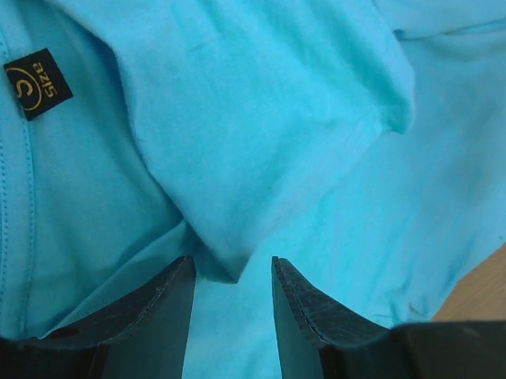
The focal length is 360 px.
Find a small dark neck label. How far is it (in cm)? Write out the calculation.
Pixel: (35, 75)
Endpoints: (16, 93), (61, 73)
Apparent size = sqrt((61 - 16)**2 + (93 - 73)**2) = 49 px
Real size ~ 1.5 cm
Distance = focal length * real size / apparent size = 360 * 1.5 / 49 = 11.0 cm
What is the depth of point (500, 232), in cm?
40.1
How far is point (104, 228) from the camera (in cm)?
13.4
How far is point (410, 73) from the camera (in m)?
0.207
